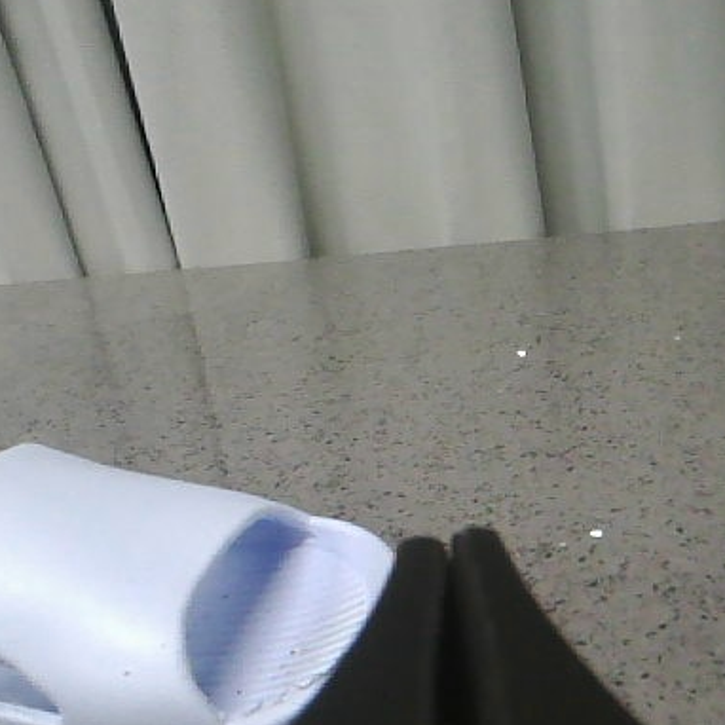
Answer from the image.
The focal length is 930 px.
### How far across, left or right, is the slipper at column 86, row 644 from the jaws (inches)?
left: 3

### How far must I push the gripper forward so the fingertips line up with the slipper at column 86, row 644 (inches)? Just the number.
3

